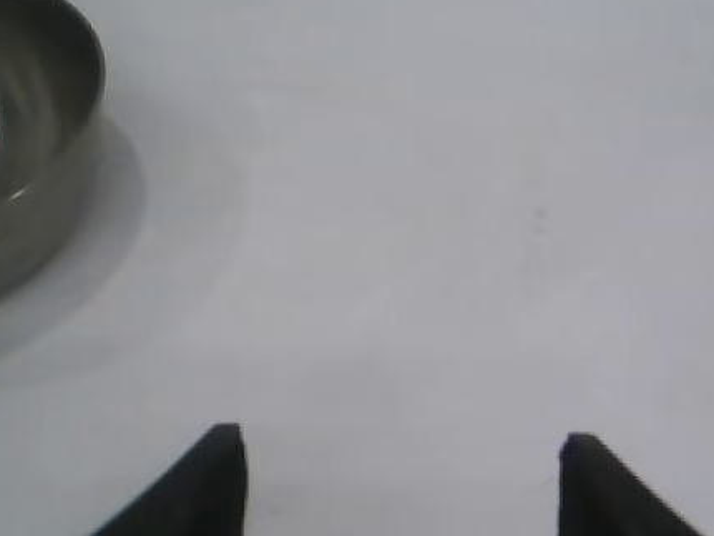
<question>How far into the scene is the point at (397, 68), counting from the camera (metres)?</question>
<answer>0.546 m.</answer>
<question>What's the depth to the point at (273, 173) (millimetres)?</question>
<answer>Around 485 mm.</answer>
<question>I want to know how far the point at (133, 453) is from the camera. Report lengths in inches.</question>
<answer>Estimated at 14.7 in.</answer>
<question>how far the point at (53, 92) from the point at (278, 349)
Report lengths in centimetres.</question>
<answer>approx 19.9 cm</answer>
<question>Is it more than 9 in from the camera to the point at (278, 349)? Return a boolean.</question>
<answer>True</answer>
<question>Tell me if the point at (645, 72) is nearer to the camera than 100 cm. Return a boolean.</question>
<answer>True</answer>
